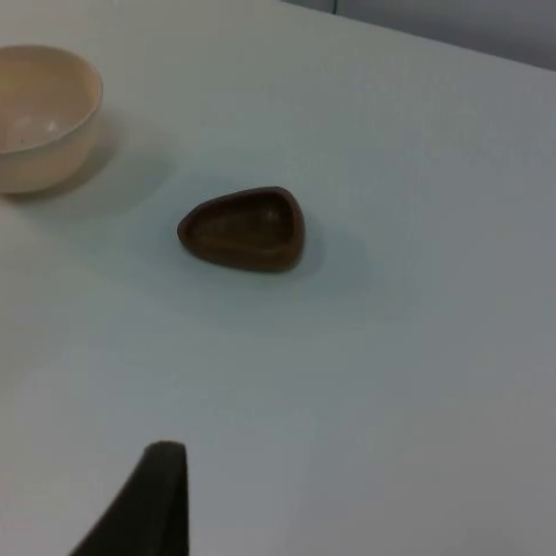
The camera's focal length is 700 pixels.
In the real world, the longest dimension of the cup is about 0.095 meters.
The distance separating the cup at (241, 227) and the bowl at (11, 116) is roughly 0.246 meters.
